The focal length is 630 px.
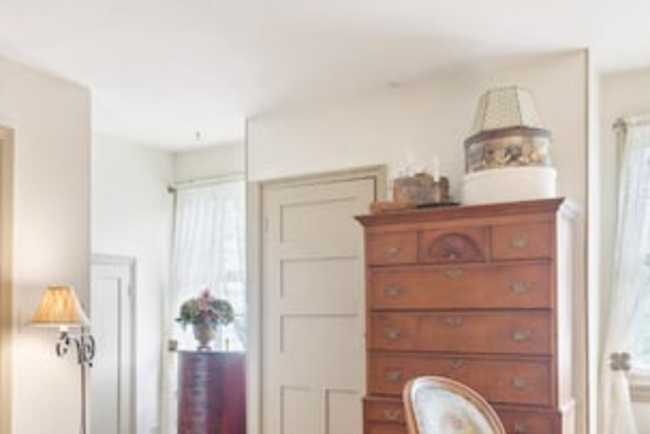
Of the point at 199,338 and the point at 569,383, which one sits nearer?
the point at 569,383

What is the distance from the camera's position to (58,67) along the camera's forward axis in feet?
11.5

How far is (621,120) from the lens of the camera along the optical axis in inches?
152

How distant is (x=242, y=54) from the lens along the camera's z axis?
137 inches

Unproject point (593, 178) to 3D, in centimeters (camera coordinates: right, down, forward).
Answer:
(142, -18, 358)

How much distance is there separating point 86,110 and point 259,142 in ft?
3.88

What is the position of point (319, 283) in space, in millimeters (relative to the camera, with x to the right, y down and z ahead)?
(-46, 446, 4078)

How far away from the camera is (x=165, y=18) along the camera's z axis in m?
3.03

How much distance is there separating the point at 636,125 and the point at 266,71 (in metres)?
2.11

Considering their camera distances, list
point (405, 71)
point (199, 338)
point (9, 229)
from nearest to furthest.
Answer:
point (9, 229)
point (405, 71)
point (199, 338)

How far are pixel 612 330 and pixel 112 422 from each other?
3476 mm

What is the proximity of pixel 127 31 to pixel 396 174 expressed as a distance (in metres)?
1.75

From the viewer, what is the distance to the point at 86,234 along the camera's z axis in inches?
143

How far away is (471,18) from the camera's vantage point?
319 cm

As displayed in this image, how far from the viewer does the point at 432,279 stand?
331 centimetres

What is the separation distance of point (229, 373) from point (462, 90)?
2.50 meters

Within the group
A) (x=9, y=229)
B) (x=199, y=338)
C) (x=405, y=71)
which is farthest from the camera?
(x=199, y=338)

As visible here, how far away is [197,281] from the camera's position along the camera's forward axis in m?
5.07

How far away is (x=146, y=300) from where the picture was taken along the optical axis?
497cm

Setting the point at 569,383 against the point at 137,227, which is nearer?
the point at 569,383

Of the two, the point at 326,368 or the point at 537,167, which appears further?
the point at 326,368

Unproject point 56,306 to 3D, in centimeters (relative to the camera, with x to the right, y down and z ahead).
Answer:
(-139, 46, 308)

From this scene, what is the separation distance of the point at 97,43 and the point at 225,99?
1.04 meters
